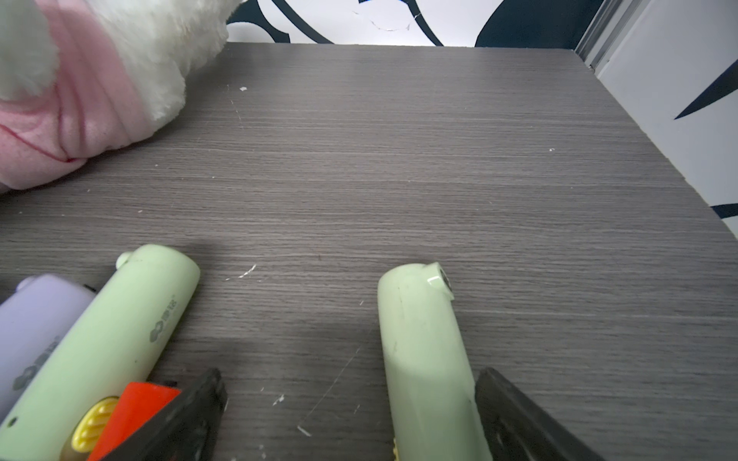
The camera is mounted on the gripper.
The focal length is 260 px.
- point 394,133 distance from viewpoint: 25 cm
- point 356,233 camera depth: 18 cm
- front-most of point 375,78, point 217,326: point 217,326
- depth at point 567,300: 16 cm
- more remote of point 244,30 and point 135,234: point 244,30
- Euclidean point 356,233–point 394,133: 12 cm
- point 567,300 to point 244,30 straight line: 47 cm
